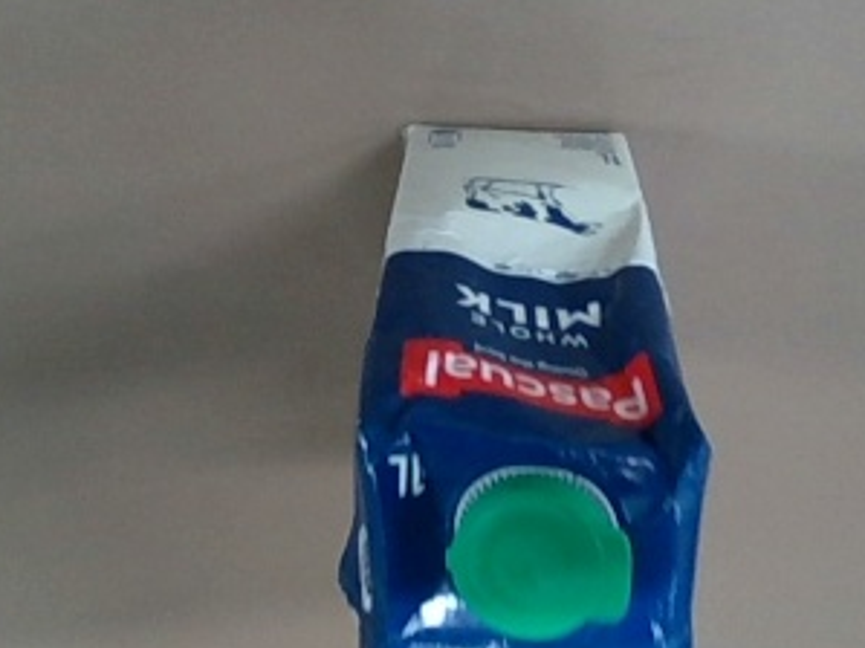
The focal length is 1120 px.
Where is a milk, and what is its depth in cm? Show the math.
Location: (522, 484)
Edges: (360, 427), (706, 450)
Span in the image = √((706 - 360)² + (450 - 427)²) = 347 px
Physical span ≈ 6.9 cm
Distance from the camera = focal length × physical span / span in the image = 1120 × 6.9 / 347 = 22.3 cm
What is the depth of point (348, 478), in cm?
44.0
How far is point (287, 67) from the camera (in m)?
0.371
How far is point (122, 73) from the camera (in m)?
0.368
